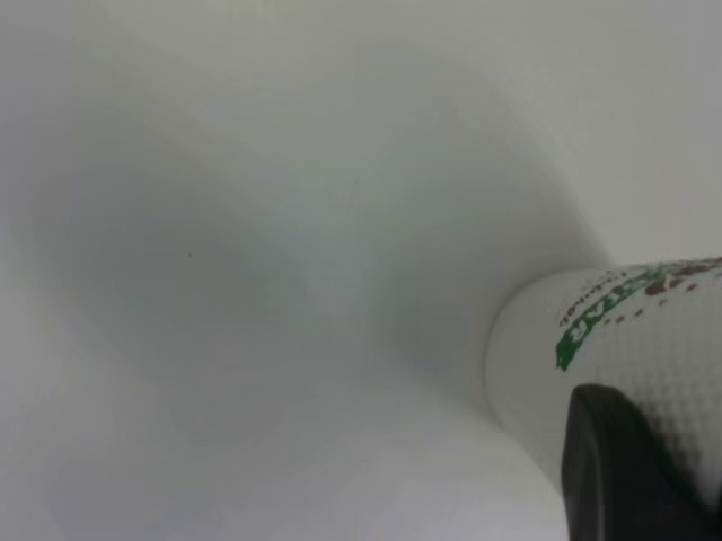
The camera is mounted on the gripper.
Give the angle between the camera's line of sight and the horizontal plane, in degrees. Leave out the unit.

79

